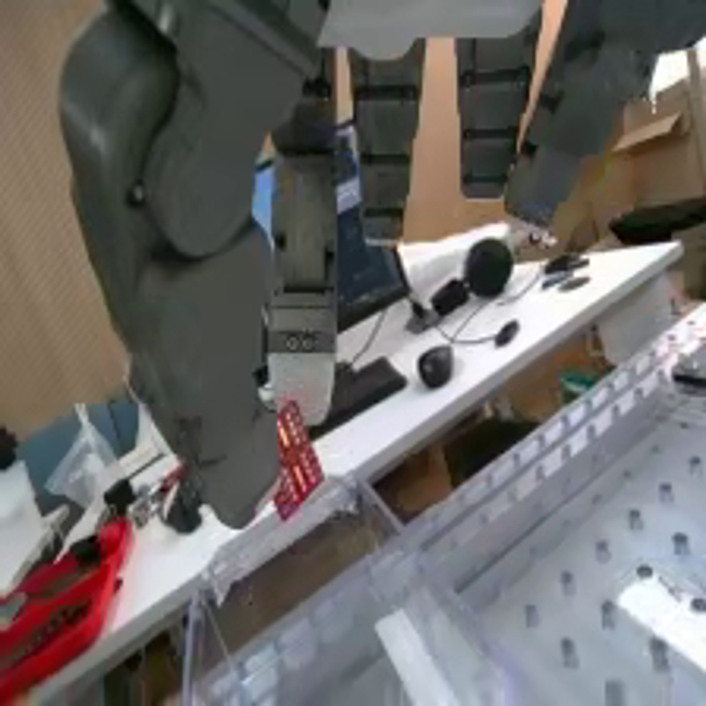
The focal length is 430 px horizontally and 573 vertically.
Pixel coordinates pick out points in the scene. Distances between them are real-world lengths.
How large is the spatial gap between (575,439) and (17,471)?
118.4cm

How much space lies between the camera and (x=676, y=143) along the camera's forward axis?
2614 millimetres

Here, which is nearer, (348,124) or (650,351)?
(650,351)

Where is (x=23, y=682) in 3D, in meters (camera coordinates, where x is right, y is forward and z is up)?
(-0.374, 0.483, -0.279)

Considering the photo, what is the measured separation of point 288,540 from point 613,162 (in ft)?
11.51

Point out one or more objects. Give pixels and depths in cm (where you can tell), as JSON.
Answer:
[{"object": "board", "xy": [300, 461]}, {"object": "container", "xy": [282, 534], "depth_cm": 26.6}]

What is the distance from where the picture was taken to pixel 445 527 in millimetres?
306

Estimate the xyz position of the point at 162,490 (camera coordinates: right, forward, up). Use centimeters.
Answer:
(-39.4, 86.8, -21.1)

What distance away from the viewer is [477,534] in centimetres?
28.7

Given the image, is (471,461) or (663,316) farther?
(471,461)

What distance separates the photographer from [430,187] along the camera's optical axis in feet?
8.99

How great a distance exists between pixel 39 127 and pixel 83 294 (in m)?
0.68

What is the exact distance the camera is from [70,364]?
2359mm

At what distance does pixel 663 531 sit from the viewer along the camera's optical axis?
224 millimetres

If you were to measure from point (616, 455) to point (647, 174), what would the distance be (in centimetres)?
321.1

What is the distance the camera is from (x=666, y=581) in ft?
0.66

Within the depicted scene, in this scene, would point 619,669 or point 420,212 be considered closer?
point 619,669

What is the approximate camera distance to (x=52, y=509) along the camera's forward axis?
6.890 feet
